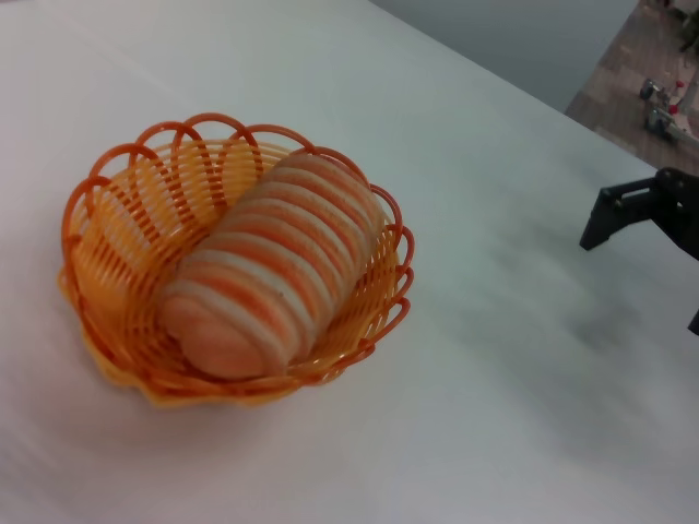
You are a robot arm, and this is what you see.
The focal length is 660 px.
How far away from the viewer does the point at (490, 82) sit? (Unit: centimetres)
72.2cm.

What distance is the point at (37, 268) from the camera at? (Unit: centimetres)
27.5cm.

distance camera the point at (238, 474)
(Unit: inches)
9.4in.

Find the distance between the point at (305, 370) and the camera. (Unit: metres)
0.246m.

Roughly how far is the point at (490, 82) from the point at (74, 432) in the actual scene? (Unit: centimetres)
61.1cm.

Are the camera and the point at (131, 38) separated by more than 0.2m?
Yes.

